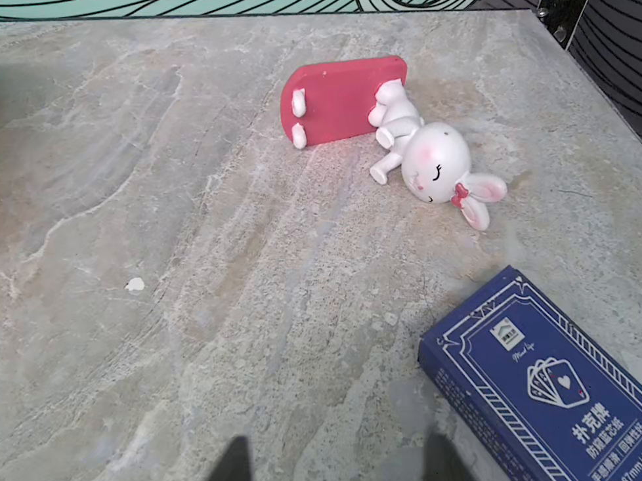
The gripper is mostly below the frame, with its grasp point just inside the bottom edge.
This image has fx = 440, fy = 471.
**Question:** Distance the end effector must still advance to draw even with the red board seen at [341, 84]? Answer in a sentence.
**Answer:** Along the tool axis, the red board seen at [341, 84] sits beyond the tool tip by 7.9 in.

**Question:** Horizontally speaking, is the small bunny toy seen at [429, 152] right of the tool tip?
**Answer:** yes

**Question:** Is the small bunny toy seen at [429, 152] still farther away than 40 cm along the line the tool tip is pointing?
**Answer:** no

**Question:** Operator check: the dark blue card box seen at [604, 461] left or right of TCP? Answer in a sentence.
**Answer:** Measured against the claw, the dark blue card box seen at [604, 461] lies right.

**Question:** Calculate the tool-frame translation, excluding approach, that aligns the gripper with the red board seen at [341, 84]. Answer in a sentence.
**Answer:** The in-plane displacement from the gripper axis to the red board seen at [341, 84] amounts to 0.2 in right and 1.2 in up.

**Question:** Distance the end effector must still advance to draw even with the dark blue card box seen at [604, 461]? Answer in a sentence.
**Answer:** Only counting the approach direction, the dark blue card box seen at [604, 461] is forward of the fingertip plane by 1.7 in.

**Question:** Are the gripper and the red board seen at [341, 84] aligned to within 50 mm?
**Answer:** yes

